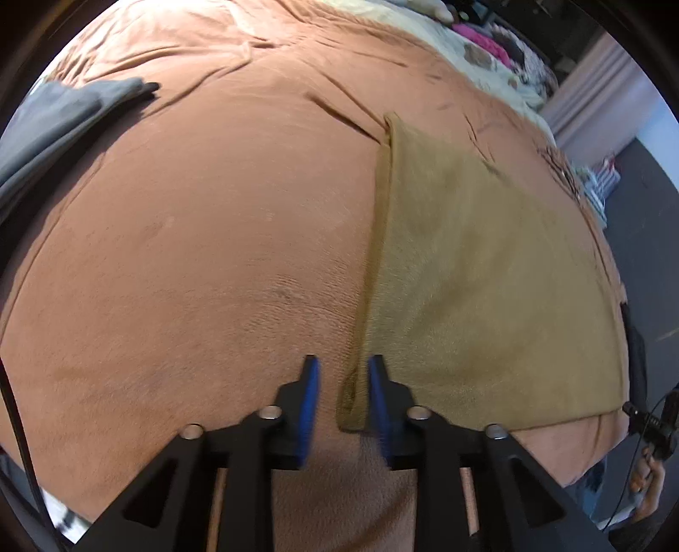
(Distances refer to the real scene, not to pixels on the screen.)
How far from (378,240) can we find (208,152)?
136 mm

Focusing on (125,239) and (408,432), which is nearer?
(408,432)

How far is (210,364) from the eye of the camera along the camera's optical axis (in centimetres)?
10.9

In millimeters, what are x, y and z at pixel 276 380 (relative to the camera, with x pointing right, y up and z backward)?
(-31, -42, -117)

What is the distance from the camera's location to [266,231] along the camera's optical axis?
139mm

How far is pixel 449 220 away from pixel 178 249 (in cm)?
19.0

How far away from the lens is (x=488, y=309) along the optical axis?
17.0 cm

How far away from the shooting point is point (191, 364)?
10.6 centimetres

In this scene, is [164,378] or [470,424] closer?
[164,378]

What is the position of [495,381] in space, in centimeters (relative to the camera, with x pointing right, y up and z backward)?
(10.8, -6.3, -15.2)

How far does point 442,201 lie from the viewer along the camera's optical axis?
0.192m

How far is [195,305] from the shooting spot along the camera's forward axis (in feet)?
0.383

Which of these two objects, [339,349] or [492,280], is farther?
[492,280]

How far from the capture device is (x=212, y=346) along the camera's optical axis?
113 millimetres

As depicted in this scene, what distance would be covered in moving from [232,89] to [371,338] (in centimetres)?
28.2

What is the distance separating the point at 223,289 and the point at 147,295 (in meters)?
0.044

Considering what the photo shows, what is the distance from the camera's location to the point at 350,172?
18.3cm

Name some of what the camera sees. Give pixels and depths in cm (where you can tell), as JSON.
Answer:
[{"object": "tan cloth", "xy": [479, 271], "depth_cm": 18.1}, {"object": "grey garment", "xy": [63, 123]}, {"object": "orange-brown bed cover", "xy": [191, 254], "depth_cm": 12.3}, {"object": "cream blanket", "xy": [487, 55]}]
